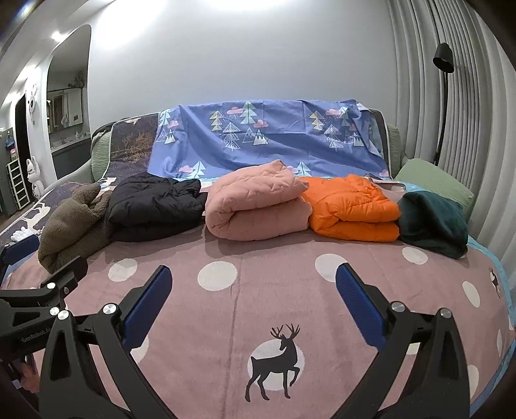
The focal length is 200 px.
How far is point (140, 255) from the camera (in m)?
0.361
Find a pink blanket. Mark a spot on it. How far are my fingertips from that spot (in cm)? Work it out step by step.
Where the fingertips would meet: pixel (257, 265), depth ≈ 12.9 cm
Pink blanket: pixel (255, 202), depth ≈ 38.1 cm
Ahead = object depth − fingertip depth = 38.1 − 12.9 = 25.2 cm
Right of the fingertips ≈ -0.2 cm
Down from the fingertips ≈ -5.2 cm
Total distance = √(ahead² + right² + down²) = √(25.2² + (-0.2)² + (-5.2)²) = 25.7 cm
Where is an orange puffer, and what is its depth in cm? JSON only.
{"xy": [350, 208], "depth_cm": 37.5}
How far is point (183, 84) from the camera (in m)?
1.123
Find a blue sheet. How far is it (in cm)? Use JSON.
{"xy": [321, 139], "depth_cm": 103.0}
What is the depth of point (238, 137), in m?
1.076
